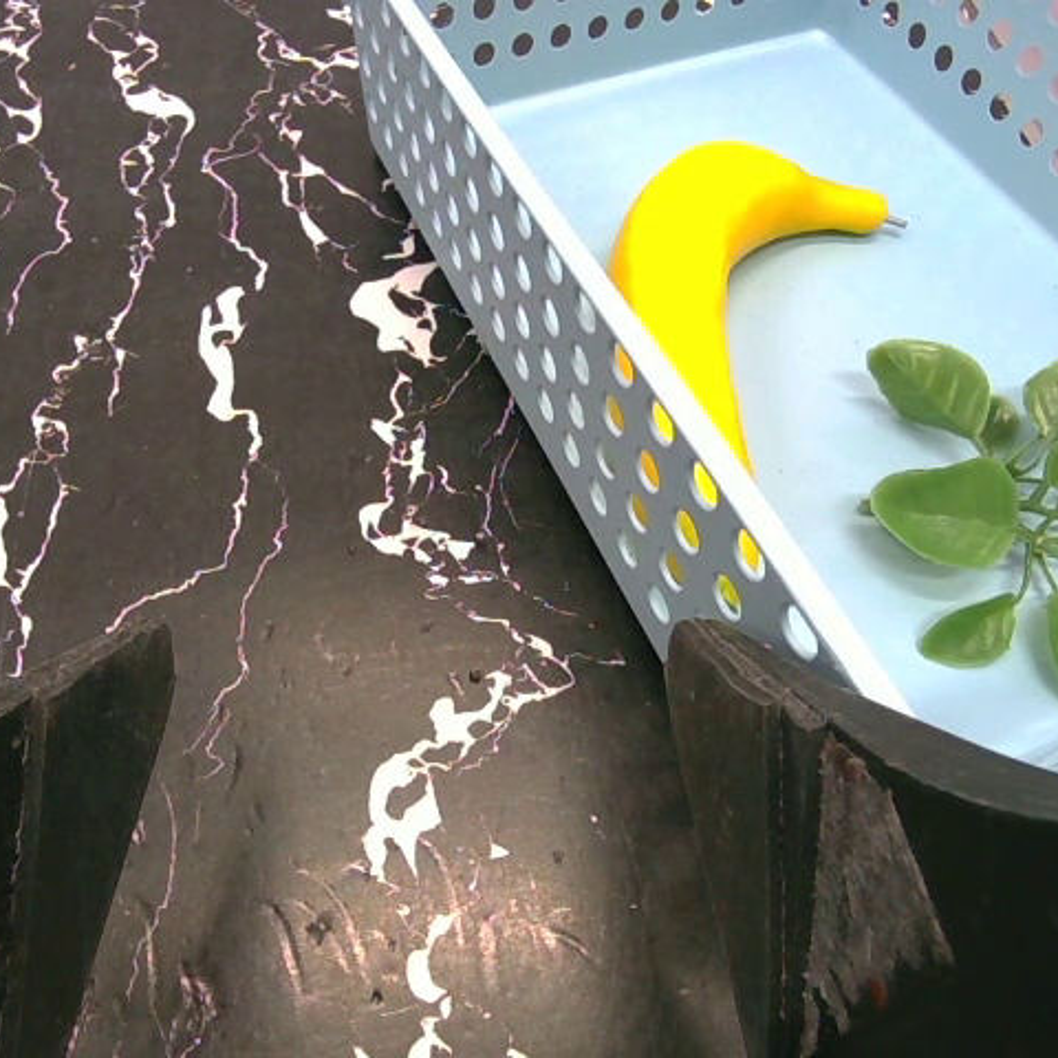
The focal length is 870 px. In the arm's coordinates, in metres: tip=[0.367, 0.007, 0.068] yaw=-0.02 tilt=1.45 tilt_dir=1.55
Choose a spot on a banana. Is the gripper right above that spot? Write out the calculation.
Banana: pixel (726, 197)
Where the gripper would land: (428, 744)
Gap right in the image ≈ 0.084 m
Gap up in the image ≈ 0.149 m
Image right, in the arm's axes = (cos(yaw), sin(yaw)) = (cos(-0.02), sin(-0.02)) = (1.000, -0.020)
Image up, in the arm's axes = (-sin(yaw), cos(yaw)) = (0.020, 1.000)
Move = gap right * image right + gap up * image up = 0.084 * (1.000, -0.020) + 0.149 * (0.020, 1.000) = (0.087, 0.147) m
New position = tip + move = (0.367, 0.007) + (0.087, 0.147) = (0.454, 0.154) m
Length of the move = sqrt(0.087^2 + 0.147^2) = 0.171 m
Lined up (within 0.02 m)? 0.171 >= 0.02, so no
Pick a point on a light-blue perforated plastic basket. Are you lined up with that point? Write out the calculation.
Light-blue perforated plastic basket: pixel (1006, 122)
Where the gripper would land: (428, 744)
Gap right in the image ≈ 0.189 m
Gap up in the image ≈ 0.200 m
Image right, in the arm's axes = (cos(yaw), sin(yaw)) = (cos(-0.02), sin(-0.02)) = (1.000, -0.020)
Image up, in the arm's axes = (-sin(yaw), cos(yaw)) = (0.020, 1.000)
Move = gap right * image right + gap up * image up = 0.189 * (1.000, -0.020) + 0.200 * (0.020, 1.000) = (0.193, 0.196) m
New position = tip + move = (0.367, 0.007) + (0.193, 0.196) = (0.560, 0.203) m
Length of the move = sqrt(0.193^2 + 0.196^2) = 0.275 m
Lined up (within 0.02 m)? 0.275 >= 0.02, so no
